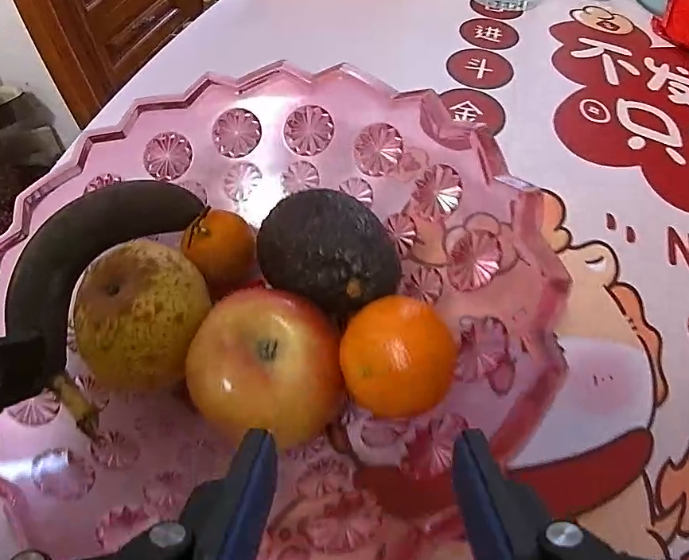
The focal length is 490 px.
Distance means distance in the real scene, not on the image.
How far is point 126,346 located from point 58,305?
2.04 inches

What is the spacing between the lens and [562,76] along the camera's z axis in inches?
13.96

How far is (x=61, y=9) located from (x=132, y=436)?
111.9cm

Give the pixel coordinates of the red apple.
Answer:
[263,364]

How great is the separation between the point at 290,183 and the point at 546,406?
185mm

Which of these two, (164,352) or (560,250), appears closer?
(164,352)

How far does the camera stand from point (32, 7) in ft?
2.660

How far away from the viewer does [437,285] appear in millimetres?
220

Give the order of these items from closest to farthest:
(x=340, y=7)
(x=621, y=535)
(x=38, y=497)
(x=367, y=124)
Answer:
1. (x=38, y=497)
2. (x=621, y=535)
3. (x=367, y=124)
4. (x=340, y=7)

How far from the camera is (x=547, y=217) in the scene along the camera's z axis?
274mm

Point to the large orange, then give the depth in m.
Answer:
[398, 356], 0.166 m

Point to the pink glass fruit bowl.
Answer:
(522, 277)

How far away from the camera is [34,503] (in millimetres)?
149

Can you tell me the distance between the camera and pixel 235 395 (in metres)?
0.169

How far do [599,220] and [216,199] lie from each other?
0.232 m

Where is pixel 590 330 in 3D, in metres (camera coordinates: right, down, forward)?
(0.129, 0.025, 0.232)

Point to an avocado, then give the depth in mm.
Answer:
(327, 249), 195 mm

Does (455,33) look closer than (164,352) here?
No

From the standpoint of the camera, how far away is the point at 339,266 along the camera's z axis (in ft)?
0.625

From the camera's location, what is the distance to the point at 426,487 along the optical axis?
15.3 centimetres

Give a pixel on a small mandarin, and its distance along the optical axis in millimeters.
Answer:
(219,249), 237 millimeters

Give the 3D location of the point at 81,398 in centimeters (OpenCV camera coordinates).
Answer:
(-12.1, 5.2, 19.5)
